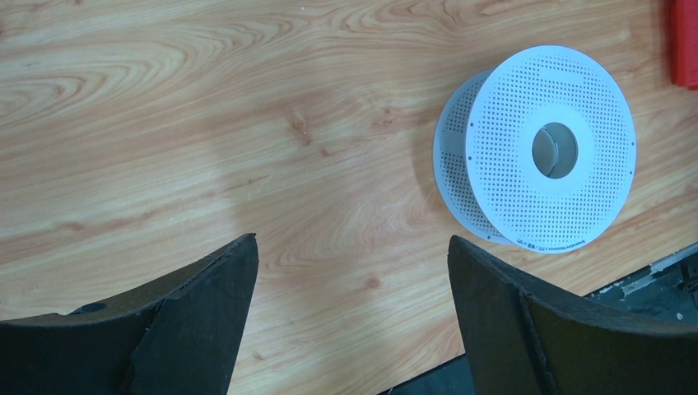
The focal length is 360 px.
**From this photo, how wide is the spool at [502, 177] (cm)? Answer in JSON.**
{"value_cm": 20.6}

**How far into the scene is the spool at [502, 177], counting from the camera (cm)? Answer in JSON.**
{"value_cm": 32.6}

